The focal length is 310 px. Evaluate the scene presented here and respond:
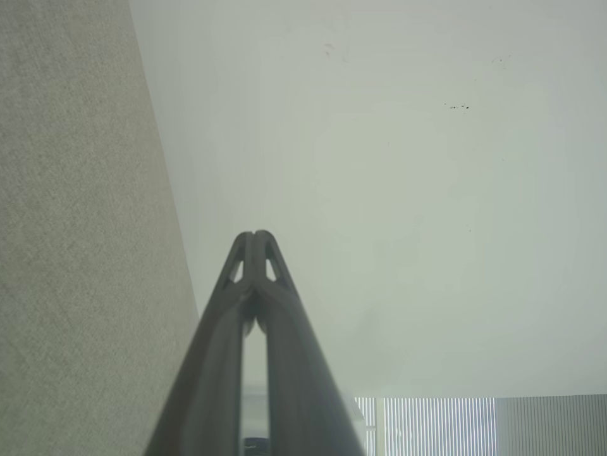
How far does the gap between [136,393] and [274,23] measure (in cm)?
53.1

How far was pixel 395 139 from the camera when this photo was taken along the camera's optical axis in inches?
23.95

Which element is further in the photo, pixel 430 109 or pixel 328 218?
pixel 328 218

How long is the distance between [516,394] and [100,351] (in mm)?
1316

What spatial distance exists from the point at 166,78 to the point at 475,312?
3.105 ft

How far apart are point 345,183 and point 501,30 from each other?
1.175 ft

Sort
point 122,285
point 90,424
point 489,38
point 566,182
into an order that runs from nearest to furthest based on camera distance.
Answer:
point 90,424 < point 122,285 < point 489,38 < point 566,182

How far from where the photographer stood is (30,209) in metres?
0.15

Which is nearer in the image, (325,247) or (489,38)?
(489,38)

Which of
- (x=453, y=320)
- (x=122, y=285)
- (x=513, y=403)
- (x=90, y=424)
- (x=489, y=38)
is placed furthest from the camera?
(x=513, y=403)

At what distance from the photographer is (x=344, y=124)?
583mm

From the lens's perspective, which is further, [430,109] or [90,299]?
[430,109]

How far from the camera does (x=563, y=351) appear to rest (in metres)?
0.98

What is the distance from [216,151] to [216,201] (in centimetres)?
11.6

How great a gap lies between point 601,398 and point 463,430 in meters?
0.47

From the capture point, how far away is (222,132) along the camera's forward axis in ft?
1.88

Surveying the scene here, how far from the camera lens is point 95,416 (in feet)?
0.66

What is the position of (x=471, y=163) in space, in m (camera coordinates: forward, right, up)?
(0.652, 0.335, 0.129)

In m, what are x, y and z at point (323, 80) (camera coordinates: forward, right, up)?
(0.535, 0.034, 0.255)

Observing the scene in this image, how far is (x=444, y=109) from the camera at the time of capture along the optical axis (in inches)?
22.92

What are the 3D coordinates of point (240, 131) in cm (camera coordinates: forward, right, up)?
(57.3, -12.0, 18.3)

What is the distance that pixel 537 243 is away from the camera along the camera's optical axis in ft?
2.52

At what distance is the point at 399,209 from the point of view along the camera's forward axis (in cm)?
70.5
